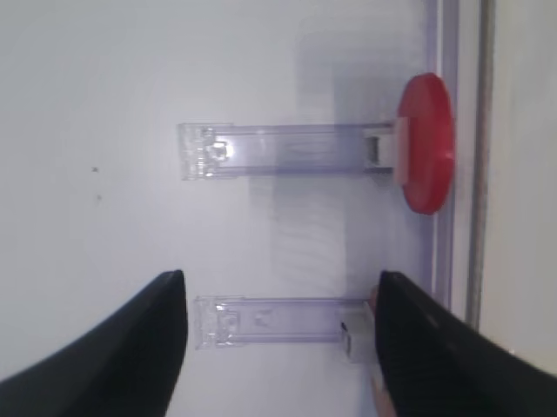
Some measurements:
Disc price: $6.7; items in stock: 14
Question: What depth does the camera see point 327,228 at?
Answer: Looks like 30.7 cm.

Question: So how far away from us is point 166,327 in this picture?
Answer: Roughly 10.0 cm from the viewpoint.

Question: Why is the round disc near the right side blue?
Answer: The round disc isn't blue; it is red.

Question: What's the camera's distance to the tomato slice seen at 426,143?
Answer: Its depth is about 22.5 cm.

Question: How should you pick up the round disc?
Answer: Gently, gripping its flat faces

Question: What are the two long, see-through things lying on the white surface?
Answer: They look like narrow clear plastic racks or holders.

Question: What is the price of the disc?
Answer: The disc costs $6.7.

Question: Quick one: point 489,360 or point 249,325, which is farther out from the camera?
Answer: I'd go with point 249,325.

